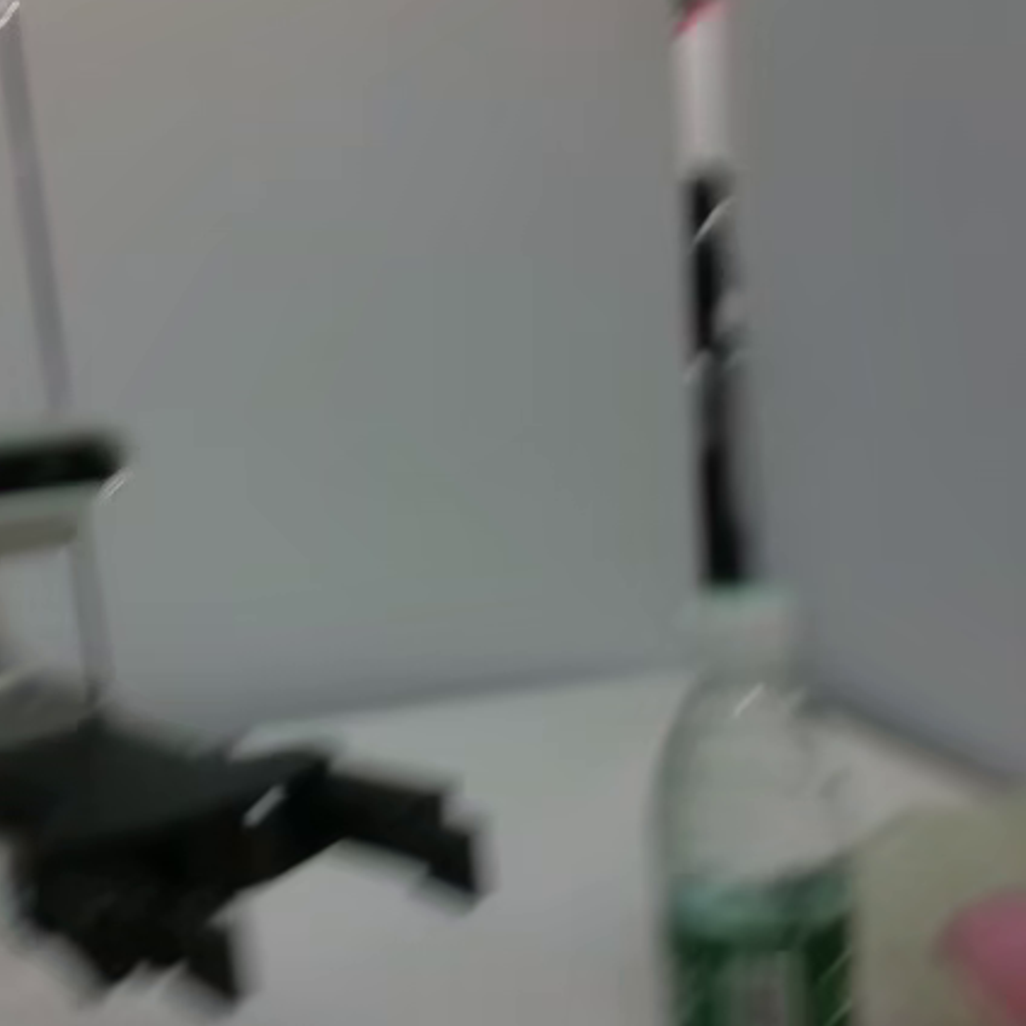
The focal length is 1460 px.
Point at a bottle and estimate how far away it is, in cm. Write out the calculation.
Pixel: (756, 852)
Opposite edges: (664, 849), (846, 847)
Apparent span = sqrt((846 - 664)^2 + (849 - 847)^2) = 182 px
Actual span ≈ 5.3 cm
Distance = focal length * actual span / apparent span = 1460 * 5.3 / 182 = 42.5 cm
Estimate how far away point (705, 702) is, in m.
0.439
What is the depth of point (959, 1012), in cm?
45.9
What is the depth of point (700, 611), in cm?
42.8
